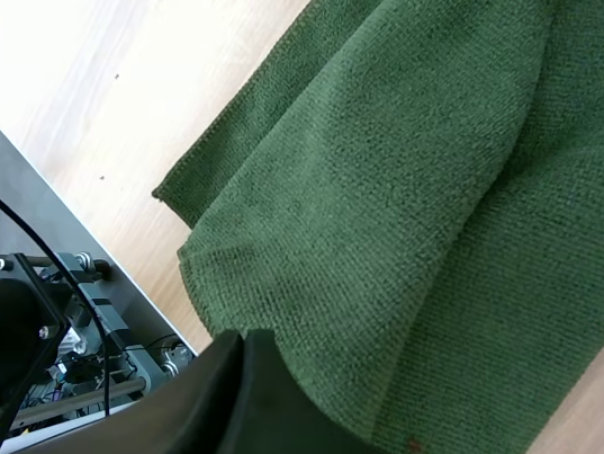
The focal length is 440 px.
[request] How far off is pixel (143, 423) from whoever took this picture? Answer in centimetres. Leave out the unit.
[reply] 6.5
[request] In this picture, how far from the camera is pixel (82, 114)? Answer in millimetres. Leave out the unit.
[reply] 296
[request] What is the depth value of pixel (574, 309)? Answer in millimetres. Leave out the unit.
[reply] 161
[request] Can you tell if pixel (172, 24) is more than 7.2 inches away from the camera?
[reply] yes
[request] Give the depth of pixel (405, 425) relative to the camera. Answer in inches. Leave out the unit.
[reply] 6.7
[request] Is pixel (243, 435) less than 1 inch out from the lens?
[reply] no
